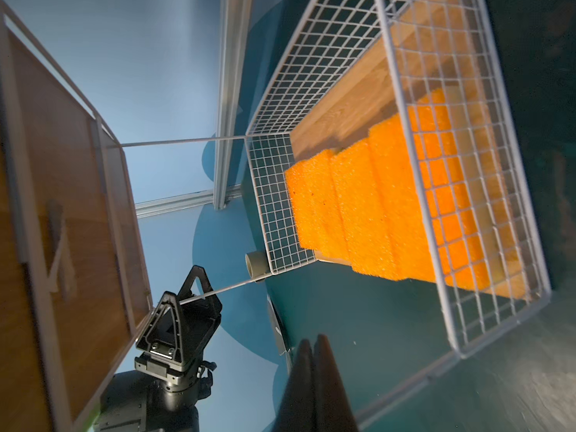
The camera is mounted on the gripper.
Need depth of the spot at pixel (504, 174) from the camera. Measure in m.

0.140

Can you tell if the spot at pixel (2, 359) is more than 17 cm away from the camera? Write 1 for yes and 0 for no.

0

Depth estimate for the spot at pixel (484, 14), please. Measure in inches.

5.2

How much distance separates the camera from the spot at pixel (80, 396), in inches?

5.9

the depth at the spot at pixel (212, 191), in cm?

91.8

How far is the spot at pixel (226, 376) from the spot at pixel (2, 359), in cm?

81.8

